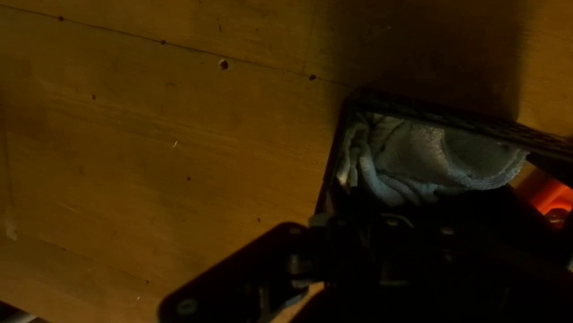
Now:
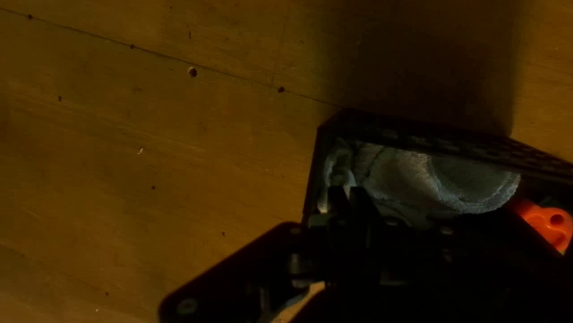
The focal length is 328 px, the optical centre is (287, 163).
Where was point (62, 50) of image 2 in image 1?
[93, 49]
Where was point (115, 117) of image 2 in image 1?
[148, 112]
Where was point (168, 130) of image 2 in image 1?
[201, 123]
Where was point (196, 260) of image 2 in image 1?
[232, 246]
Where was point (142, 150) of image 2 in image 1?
[177, 142]
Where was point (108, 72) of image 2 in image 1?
[140, 68]
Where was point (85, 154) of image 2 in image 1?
[121, 149]
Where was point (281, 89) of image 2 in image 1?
[312, 76]
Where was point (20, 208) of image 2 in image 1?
[59, 204]
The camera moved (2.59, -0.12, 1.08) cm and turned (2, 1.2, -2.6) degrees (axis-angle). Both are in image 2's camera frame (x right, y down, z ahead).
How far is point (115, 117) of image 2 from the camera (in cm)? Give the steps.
Same point in image 1: (148, 112)
Lens distortion: small
Corrected for the turn = (148, 112) rotated by (-2, -1.2, 2.6) degrees = (143, 117)
Disparity in x = 143 - 115 = 28 px
Pixels from centre = 143 - 287 = -144 px
Depth = (focal length × move right - pixels from centre × move ahead) / disparity = (328 × 2.59 - (-144) × 1.08) / 28 = (849.52 - (-155.52)) / 28 = 1005.04 / 28 = 35.9 cm
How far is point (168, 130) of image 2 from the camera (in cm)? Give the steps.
Same point in image 1: (201, 123)
Lens distortion: small
Corrected for the turn = (201, 123) rotated by (-2, -1.2, 2.6) degrees = (196, 130)
Disparity in x = 196 - 168 = 28 px
Pixels from centre = 196 - 287 = -91 px
Depth = (focal length × move right - pixels from centre × move ahead) / disparity = (328 × 2.59 - (-91) × 1.08) / 28 = (849.52 - (-98.28)) / 28 = 947.8 / 28 = 33.9 cm
